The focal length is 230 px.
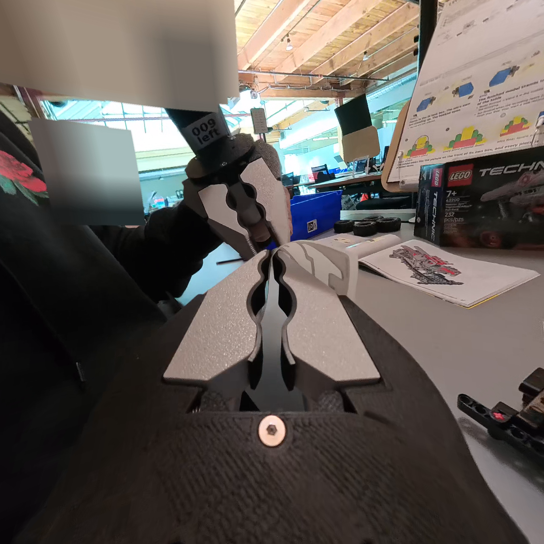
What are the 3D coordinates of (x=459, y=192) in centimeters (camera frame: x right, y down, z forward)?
(30.0, -12.7, 36.5)

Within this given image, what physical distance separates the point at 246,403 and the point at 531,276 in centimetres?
35.9

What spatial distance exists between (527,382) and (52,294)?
1.037 feet

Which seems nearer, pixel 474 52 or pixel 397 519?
pixel 397 519

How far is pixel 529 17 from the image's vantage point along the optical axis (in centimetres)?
40.5

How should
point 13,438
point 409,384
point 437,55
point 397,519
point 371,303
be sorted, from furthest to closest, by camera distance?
point 437,55
point 371,303
point 13,438
point 409,384
point 397,519

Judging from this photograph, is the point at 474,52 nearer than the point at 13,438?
No

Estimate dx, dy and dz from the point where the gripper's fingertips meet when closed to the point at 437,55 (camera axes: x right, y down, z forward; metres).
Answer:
(0.382, -0.488, 0.376)

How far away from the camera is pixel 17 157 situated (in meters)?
0.19

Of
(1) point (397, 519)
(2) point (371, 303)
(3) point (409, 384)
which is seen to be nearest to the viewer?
(1) point (397, 519)

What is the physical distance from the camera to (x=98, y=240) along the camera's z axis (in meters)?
0.23

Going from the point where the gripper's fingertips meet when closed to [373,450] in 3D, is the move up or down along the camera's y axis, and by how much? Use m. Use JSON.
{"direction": "down", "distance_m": 0.051}

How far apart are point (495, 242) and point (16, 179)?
58.0 centimetres

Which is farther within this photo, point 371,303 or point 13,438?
point 371,303

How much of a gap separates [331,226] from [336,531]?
2.329 feet

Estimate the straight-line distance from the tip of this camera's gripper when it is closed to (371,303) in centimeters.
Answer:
19.2

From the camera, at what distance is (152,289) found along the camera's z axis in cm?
34.1

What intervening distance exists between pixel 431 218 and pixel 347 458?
0.49 meters

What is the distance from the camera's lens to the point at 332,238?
587 millimetres

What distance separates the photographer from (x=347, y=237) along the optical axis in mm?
579

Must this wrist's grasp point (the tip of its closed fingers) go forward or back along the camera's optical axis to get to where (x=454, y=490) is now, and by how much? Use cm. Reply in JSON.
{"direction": "back", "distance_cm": 11.1}

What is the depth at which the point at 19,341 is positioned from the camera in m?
0.13

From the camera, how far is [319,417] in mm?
52

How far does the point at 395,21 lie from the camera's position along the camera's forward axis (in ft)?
14.70

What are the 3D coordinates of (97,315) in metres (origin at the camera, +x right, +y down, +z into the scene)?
(-0.147, 0.037, 0.192)

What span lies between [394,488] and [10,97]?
6.24 metres

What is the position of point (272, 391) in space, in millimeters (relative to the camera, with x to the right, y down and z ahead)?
(1, 101, 193)
